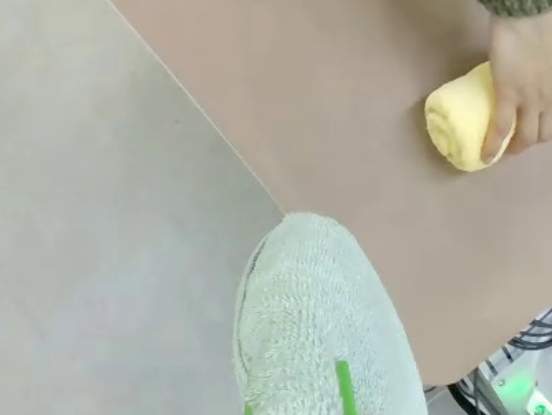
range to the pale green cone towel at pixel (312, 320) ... 0.16 m
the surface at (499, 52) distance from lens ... 0.36 m
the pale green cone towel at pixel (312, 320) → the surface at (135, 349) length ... 1.36 m
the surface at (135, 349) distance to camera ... 1.39 m
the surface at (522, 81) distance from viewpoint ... 0.37 m
